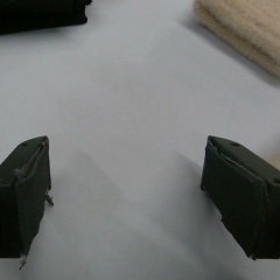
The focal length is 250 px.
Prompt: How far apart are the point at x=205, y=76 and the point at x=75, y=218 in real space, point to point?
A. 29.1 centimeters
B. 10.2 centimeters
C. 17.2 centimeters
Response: B.

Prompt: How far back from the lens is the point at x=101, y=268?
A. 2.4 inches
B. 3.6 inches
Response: B.

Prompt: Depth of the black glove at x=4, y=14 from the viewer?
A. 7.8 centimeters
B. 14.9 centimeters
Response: B.

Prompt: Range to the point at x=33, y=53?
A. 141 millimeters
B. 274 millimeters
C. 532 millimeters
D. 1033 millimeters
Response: A.

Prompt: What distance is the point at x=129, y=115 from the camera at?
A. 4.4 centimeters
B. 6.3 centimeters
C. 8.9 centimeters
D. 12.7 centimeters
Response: D.

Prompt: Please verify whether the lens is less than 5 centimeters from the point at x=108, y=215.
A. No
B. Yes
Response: A.

